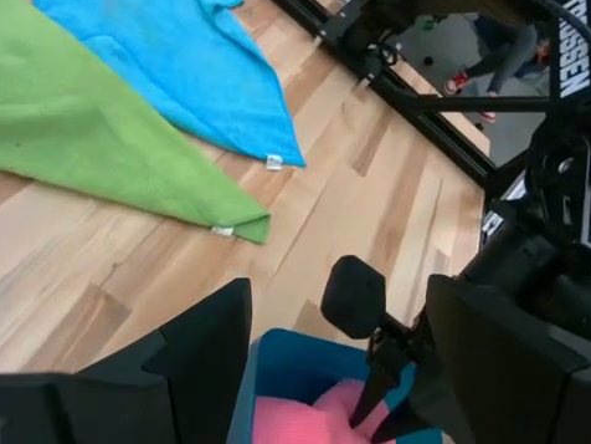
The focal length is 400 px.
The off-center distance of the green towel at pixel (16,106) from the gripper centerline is 9.7 in to the left.
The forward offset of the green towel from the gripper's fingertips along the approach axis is 9.7 in.
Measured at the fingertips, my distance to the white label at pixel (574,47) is 11.7 in.
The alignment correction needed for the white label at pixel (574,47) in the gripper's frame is 7.4 in to the right and 3.0 in up.
